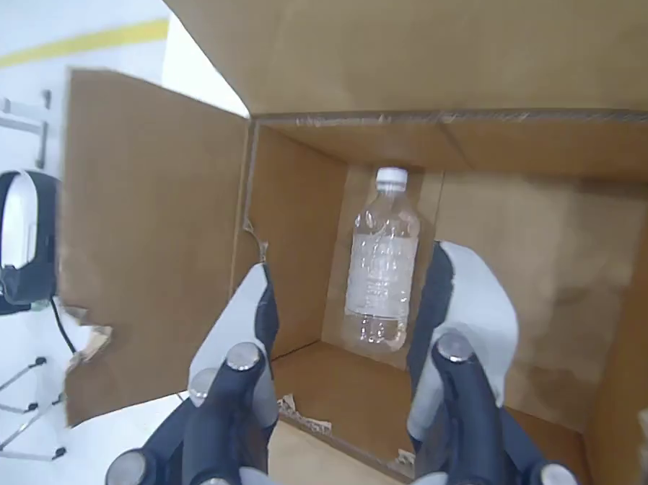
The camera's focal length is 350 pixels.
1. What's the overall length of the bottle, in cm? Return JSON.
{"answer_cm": 17.9}
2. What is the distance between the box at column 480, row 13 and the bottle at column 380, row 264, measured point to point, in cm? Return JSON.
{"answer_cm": 22.7}
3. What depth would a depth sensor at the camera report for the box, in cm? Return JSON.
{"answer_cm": 13.9}
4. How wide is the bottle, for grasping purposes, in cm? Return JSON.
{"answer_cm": 6.5}
